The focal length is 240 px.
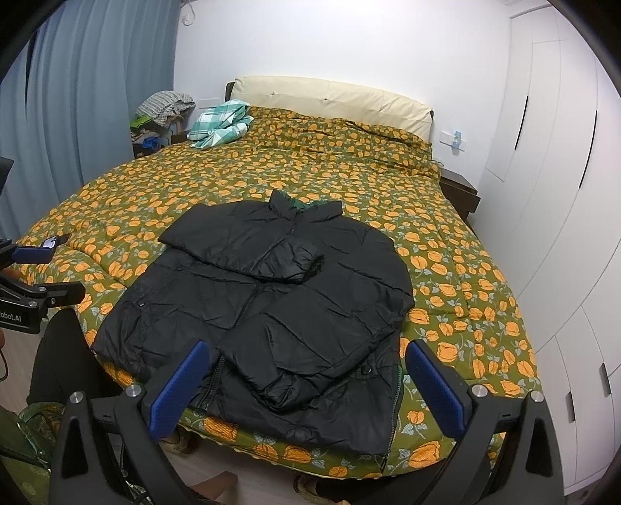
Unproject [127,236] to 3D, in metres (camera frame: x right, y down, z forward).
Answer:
(-0.518, -0.092, 0.540)

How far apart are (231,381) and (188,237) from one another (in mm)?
364

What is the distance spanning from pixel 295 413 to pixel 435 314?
0.35 metres

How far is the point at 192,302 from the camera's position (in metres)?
0.36

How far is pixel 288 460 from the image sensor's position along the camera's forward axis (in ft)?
0.75

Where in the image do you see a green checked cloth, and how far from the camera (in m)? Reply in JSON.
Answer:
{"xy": [219, 126], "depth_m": 1.395}

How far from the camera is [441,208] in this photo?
0.90 metres

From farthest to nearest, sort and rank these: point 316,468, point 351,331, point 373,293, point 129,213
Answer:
point 129,213, point 373,293, point 351,331, point 316,468

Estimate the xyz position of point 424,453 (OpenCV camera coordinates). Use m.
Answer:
(0.163, 0.257, 0.226)

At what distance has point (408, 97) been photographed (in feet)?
4.67

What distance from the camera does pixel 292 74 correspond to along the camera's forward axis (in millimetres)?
1500

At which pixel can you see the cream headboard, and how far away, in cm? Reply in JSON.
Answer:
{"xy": [334, 101], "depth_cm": 146.2}

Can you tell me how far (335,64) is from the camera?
1.38 m

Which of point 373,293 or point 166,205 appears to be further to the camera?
point 166,205

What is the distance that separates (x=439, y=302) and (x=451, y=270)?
0.14 metres

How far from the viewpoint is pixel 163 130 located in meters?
1.75

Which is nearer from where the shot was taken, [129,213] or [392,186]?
[129,213]

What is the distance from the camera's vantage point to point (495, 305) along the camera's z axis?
45.5 centimetres

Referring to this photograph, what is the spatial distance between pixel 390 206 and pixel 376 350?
656 mm

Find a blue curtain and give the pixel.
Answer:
[78, 97]
